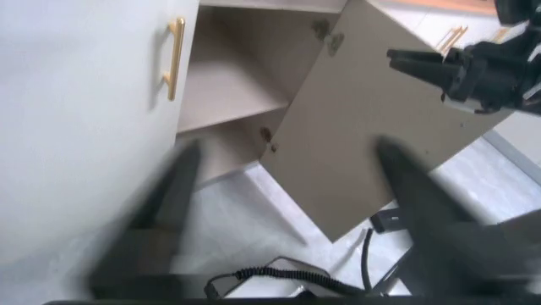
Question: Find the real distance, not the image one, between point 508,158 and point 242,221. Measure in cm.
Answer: Approx. 227.0 centimetres.

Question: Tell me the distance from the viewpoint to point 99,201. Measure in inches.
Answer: Approx. 24.4 inches.

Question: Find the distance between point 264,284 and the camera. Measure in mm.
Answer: Approx. 684 millimetres.

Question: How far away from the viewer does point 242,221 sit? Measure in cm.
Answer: Approx. 100.0 centimetres.

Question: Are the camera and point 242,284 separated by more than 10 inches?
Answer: Yes.

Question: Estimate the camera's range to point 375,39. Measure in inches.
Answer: Approx. 23.9 inches.

